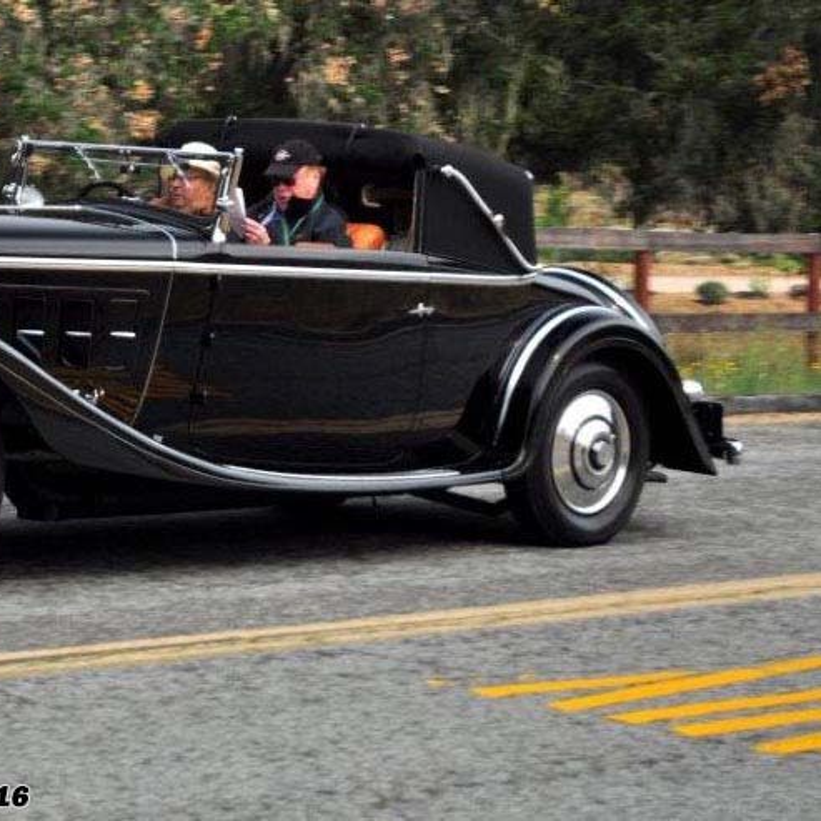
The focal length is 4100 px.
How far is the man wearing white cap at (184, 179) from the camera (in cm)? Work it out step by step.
Endpoints: (193, 141), (193, 215)
Actual span ≈ 27.7 cm
Apparent span = 215 - 141 = 74 px
Distance from the camera = focal length × actual span / apparent span = 4100 × 27.7 / 74 = 1534.7 cm
